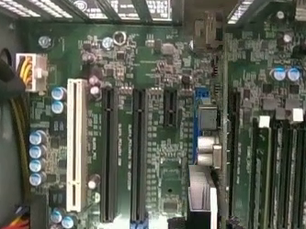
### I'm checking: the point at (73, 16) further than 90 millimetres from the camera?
yes

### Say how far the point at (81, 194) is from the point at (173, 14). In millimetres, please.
128 millimetres

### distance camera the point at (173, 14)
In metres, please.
0.215 metres

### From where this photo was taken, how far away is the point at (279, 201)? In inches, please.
9.5 inches

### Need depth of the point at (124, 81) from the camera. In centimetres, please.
24.6 centimetres

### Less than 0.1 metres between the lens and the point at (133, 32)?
no

